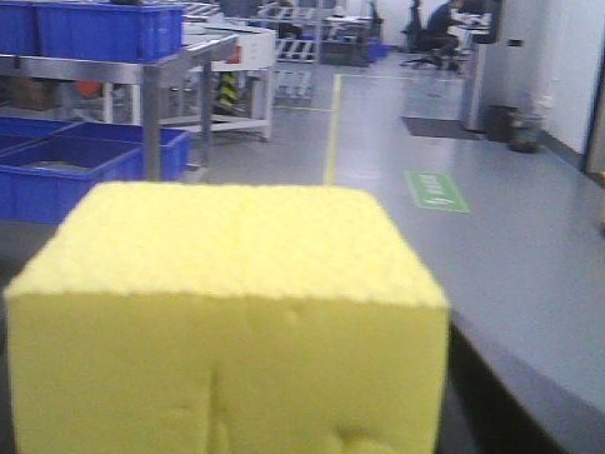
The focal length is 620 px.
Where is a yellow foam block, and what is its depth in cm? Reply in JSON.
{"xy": [225, 335], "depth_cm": 7.0}
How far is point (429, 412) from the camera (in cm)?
7.4
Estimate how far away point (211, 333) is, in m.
0.070
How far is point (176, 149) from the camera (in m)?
2.283
